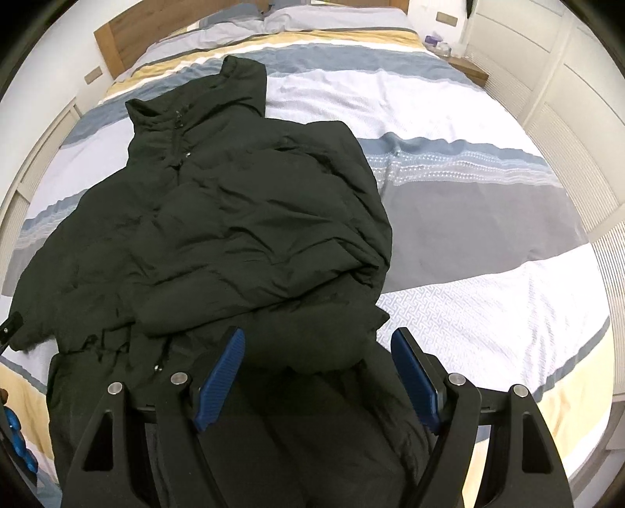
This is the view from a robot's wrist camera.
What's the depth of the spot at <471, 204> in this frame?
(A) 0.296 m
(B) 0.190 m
(A) 0.296 m
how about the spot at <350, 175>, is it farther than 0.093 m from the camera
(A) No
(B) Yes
(B) Yes
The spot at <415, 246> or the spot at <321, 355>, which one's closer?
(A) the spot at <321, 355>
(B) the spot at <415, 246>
(A) the spot at <321, 355>
